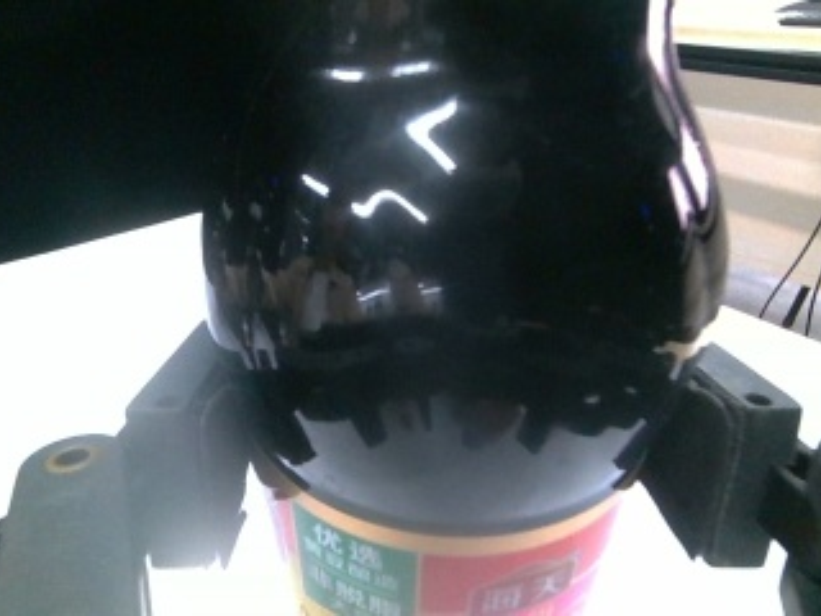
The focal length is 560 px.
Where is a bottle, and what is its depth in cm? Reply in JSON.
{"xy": [465, 237], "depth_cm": 5.6}
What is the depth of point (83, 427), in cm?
26.4
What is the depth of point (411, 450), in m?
0.065
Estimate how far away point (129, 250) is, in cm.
42.5
